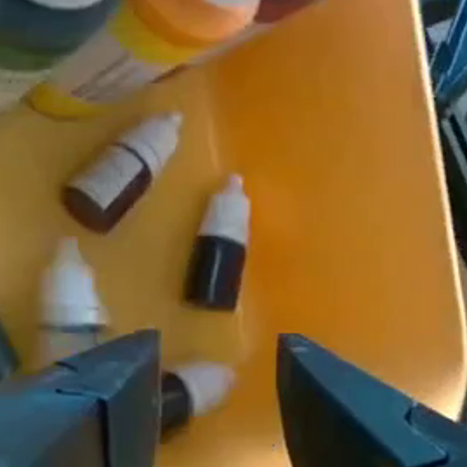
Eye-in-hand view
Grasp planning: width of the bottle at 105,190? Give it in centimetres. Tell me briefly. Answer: The span of the bottle at 105,190 from edge to edge is 1.7 centimetres.
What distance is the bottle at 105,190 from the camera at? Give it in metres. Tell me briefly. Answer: The bottle at 105,190 lies at roughly 0.173 metres from the camera.
